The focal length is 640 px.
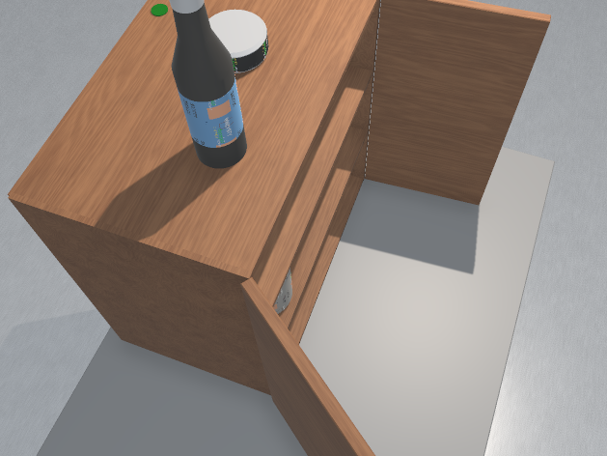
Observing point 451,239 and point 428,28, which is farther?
point 451,239

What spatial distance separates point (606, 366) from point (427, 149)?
1.018 metres

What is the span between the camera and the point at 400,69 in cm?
98.5

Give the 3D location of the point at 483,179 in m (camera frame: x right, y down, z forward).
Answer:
(0.329, -0.089, 1.157)

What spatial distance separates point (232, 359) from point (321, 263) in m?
0.288

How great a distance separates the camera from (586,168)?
2.082 m

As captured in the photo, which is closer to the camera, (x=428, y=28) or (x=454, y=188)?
(x=428, y=28)

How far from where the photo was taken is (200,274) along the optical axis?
703mm

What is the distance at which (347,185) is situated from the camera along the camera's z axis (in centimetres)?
125.7

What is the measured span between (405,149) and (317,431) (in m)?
0.584

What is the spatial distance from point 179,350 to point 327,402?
1.603 ft

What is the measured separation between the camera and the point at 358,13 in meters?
0.851

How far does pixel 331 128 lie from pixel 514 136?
54.95 inches

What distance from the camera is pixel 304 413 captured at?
2.470 feet

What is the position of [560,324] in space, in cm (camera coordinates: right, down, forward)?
(73.3, 27.4, 182.1)

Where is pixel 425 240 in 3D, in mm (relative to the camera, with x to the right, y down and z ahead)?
(230, 23, 1201)

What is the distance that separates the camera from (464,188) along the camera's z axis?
1200 mm

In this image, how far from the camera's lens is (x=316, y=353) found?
1.099 m

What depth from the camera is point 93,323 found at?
186.8 cm

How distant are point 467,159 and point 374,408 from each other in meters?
0.457
